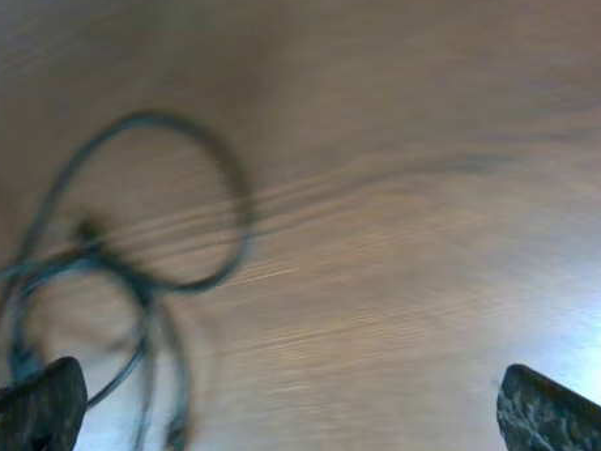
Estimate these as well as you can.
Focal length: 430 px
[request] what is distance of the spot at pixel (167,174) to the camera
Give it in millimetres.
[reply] The depth is 291 millimetres.
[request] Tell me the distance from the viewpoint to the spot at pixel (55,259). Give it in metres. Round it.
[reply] Close to 0.32 metres.
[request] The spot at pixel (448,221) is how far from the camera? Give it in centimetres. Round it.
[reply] Somewhere near 25 centimetres.
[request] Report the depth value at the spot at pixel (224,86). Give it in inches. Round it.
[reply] The spot at pixel (224,86) sits about 11 inches away.
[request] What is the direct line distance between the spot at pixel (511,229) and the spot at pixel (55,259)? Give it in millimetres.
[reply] About 319 millimetres apart.
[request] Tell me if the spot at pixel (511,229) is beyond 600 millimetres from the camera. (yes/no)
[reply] no
